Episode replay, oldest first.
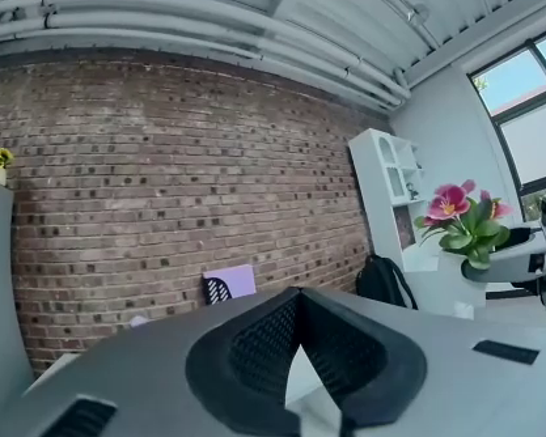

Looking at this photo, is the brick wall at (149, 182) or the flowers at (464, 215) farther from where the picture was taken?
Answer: the brick wall
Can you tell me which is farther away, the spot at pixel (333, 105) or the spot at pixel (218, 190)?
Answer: the spot at pixel (333, 105)
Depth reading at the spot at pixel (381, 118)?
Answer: about 2.148 m
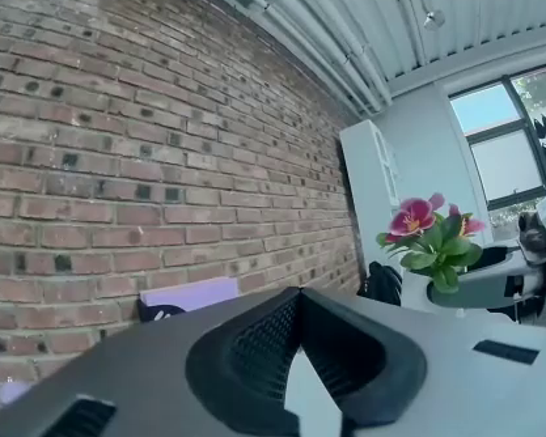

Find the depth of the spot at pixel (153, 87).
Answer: about 0.516 m
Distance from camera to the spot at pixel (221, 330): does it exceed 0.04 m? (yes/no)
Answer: yes
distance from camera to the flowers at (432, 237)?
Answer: about 0.154 m
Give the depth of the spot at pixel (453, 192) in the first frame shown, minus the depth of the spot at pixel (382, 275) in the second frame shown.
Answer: -0.737 m
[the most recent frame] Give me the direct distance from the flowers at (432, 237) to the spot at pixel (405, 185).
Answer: about 2.309 m
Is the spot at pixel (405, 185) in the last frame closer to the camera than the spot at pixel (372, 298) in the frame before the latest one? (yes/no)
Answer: no
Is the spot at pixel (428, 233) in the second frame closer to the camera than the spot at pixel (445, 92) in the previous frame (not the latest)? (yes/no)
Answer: yes
